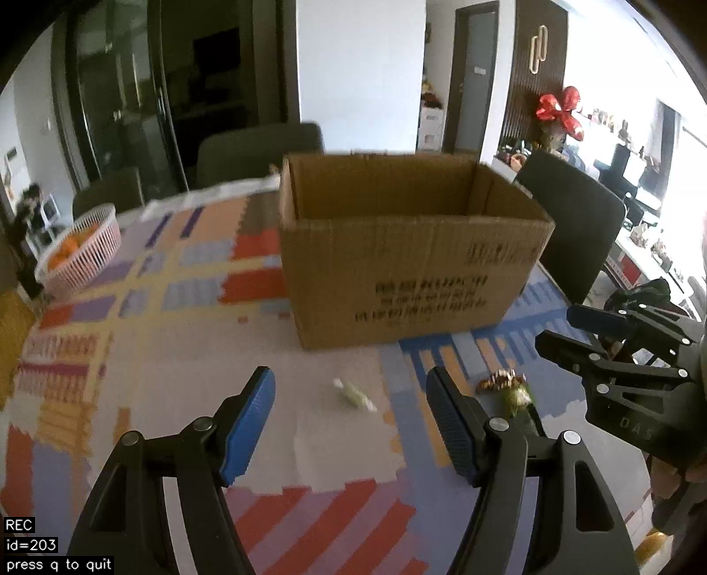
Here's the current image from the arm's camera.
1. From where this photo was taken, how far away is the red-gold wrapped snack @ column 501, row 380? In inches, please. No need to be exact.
9
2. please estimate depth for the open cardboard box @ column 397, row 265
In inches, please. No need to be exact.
8
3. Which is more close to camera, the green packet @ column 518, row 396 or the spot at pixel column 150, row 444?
spot at pixel column 150, row 444
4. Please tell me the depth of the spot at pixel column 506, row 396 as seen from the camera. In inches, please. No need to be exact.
9
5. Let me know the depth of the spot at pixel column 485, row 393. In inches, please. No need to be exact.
9
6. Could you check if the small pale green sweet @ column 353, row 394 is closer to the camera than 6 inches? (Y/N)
N
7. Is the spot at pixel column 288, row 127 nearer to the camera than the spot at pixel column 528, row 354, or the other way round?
spot at pixel column 528, row 354
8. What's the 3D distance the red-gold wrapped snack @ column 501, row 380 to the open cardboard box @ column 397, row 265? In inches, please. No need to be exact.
6
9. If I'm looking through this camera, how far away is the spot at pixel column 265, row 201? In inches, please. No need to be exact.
20
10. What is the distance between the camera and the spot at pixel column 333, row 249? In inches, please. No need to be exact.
7
